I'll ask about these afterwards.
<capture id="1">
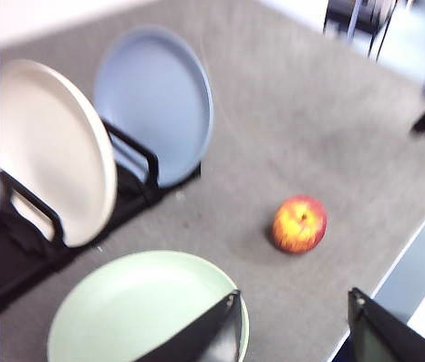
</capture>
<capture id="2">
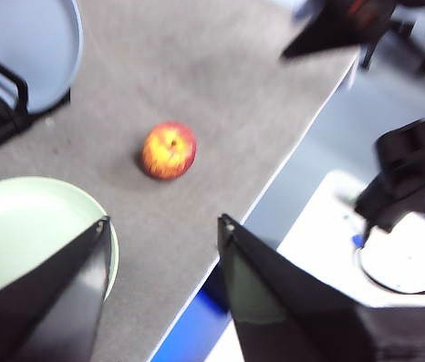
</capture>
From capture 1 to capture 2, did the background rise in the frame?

Yes.

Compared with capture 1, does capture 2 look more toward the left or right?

Right.

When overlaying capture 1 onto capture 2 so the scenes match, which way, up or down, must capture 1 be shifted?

Up.

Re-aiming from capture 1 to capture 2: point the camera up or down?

Down.

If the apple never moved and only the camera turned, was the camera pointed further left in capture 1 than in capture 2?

Yes.

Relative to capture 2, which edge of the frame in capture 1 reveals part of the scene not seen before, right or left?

Left.

